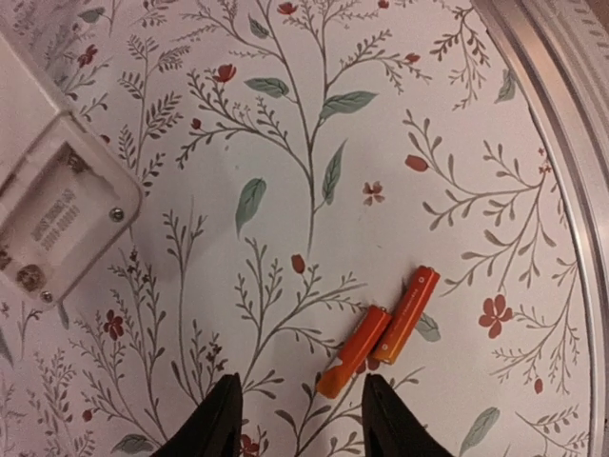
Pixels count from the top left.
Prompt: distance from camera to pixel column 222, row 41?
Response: approx. 16.2 cm

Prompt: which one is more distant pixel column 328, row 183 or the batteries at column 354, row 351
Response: pixel column 328, row 183

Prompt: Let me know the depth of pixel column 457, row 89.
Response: approx. 14.6 cm

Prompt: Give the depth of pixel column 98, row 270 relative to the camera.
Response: approx. 14.6 cm

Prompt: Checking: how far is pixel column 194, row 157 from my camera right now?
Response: approx. 15.1 cm

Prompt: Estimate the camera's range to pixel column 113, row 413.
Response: approx. 13.3 cm

